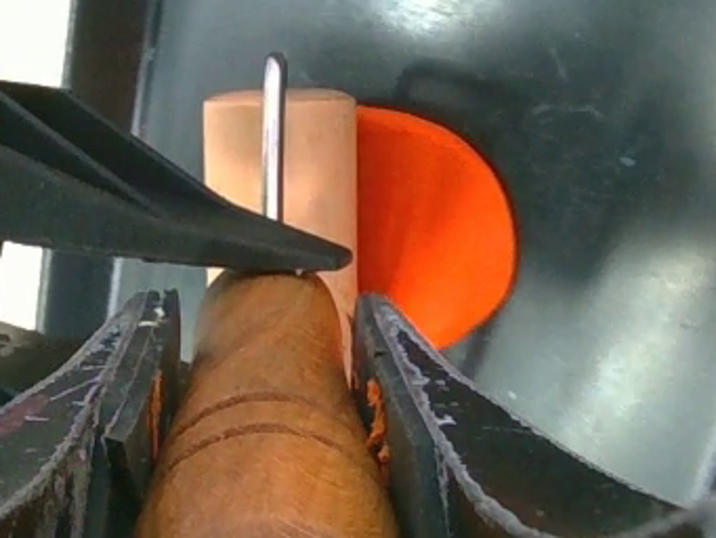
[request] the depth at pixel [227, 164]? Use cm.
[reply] 19.7 centimeters
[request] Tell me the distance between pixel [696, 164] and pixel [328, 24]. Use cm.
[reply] 11.1 centimeters
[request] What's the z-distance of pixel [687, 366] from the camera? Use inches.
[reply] 8.6 inches
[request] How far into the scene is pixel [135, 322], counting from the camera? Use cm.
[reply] 13.1 centimeters
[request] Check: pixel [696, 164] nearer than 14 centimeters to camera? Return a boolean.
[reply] false
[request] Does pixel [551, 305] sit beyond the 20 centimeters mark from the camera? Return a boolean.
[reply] true
